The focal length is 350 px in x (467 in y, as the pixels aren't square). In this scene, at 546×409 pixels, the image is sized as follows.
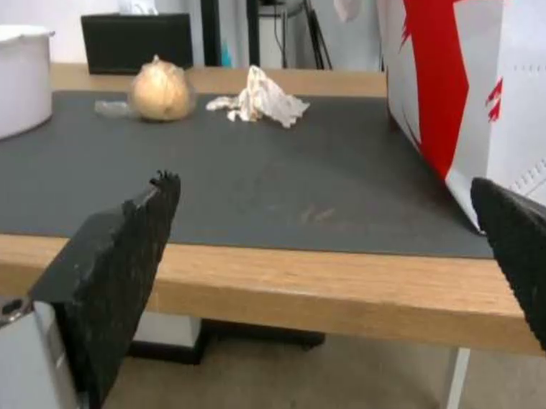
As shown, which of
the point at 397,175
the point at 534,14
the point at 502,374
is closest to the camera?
the point at 534,14

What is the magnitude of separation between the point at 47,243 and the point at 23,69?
0.26 meters

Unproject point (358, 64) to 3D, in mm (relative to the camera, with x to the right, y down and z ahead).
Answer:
(715, -885, 2857)

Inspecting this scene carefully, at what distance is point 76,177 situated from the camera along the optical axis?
14.93 inches

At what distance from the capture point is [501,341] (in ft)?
0.76

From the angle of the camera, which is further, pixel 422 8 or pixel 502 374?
pixel 502 374

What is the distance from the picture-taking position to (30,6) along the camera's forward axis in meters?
0.92

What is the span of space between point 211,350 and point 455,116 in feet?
3.84

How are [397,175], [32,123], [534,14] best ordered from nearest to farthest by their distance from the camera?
[534,14] < [397,175] < [32,123]

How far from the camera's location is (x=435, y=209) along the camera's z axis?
310mm

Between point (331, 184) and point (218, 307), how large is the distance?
15.0cm

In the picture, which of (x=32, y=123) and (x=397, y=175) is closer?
(x=397, y=175)

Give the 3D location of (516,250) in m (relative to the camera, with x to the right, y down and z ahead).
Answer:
(0.071, 0.010, 0.097)

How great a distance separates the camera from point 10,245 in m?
0.29

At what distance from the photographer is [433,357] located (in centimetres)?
119.6

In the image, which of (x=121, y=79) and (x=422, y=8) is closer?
(x=422, y=8)

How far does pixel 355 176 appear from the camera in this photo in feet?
1.19

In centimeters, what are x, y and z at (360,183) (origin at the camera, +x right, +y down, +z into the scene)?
(8.9, -1.6, 35.2)

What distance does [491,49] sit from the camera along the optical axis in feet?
0.78

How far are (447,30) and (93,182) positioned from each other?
0.35 meters

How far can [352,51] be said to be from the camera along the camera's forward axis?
2830 millimetres

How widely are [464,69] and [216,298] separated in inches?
8.97

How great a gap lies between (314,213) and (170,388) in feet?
3.45
